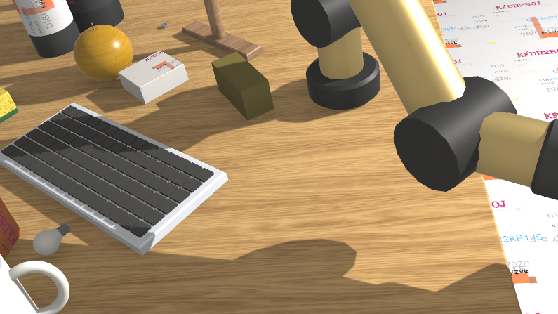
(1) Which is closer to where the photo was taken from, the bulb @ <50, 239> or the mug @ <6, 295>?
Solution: the mug
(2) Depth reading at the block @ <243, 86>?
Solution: approximately 75.1 centimeters
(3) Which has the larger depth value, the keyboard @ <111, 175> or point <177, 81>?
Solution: point <177, 81>
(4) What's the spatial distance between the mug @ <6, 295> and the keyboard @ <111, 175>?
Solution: approximately 22.5 centimeters
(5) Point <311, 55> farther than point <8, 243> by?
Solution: approximately 21.0 centimeters
